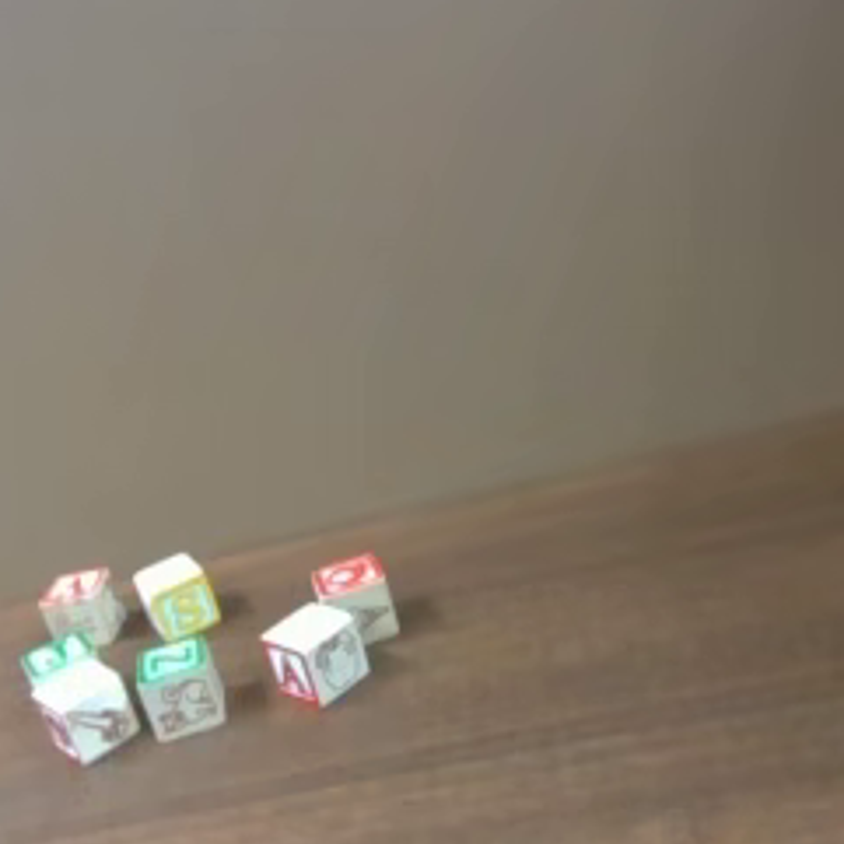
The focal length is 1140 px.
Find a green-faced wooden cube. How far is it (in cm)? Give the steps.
Location: (180, 688)
Opposite edges: (166, 646), (194, 729)
Apparent size = √((194 - 166)² + (729 - 646)²) = 88 px
Physical size ≈ 3.7 cm
Depth = focal length × physical size / apparent size = 1140 × 3.7 / 88 = 47.9 cm
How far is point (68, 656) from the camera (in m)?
0.508
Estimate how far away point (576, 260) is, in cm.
58.0
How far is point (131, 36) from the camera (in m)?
0.530
